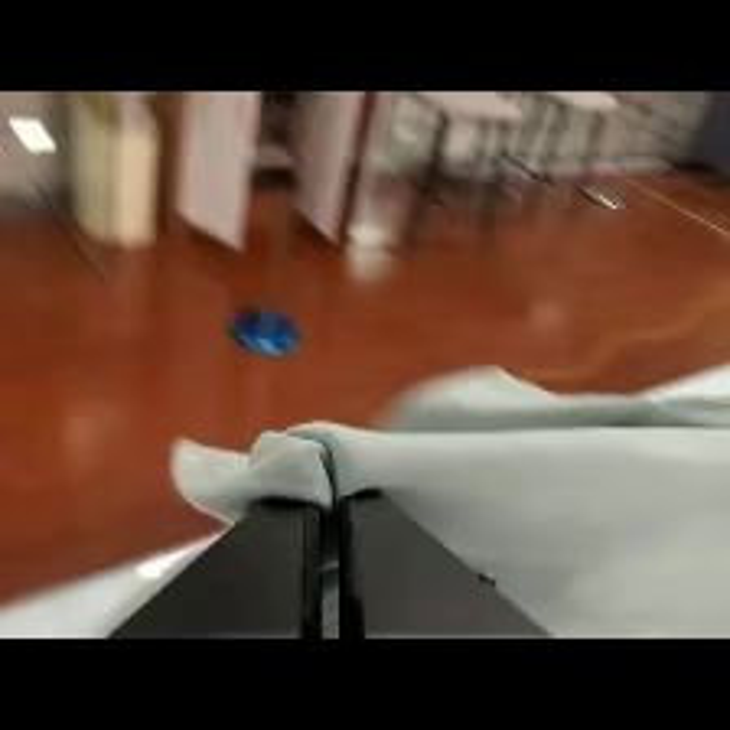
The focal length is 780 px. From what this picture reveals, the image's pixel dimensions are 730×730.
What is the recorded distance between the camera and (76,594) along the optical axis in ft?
2.565
